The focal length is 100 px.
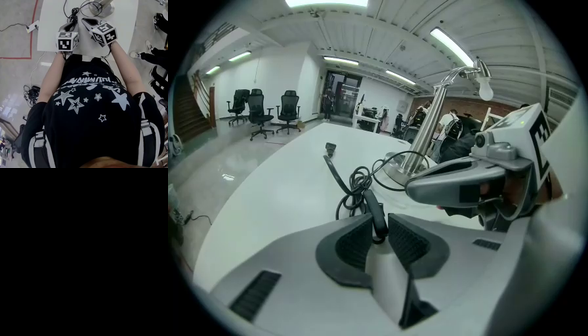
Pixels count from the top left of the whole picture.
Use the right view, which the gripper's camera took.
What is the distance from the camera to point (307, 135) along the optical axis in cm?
31.9

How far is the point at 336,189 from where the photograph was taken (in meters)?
0.160

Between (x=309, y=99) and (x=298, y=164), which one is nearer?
(x=298, y=164)

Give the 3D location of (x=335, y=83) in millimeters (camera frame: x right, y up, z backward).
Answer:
(-2125, 4147, -3754)

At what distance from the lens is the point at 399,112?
492.9 cm

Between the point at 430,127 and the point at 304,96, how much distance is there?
4.225m

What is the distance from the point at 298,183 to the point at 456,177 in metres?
0.218

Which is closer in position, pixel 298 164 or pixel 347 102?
pixel 298 164

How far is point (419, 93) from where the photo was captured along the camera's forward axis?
169.42 inches

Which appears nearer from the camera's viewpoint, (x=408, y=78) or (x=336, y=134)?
(x=336, y=134)

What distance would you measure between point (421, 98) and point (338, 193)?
588.9 cm

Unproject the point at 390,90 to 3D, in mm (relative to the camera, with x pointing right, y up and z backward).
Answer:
(581, 4027, -4381)

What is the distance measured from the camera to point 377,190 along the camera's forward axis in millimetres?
182

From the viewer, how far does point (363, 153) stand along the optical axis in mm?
312

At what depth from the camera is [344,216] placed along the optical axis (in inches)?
4.81

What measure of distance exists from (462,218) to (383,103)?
5639 millimetres

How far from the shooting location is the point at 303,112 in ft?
9.018
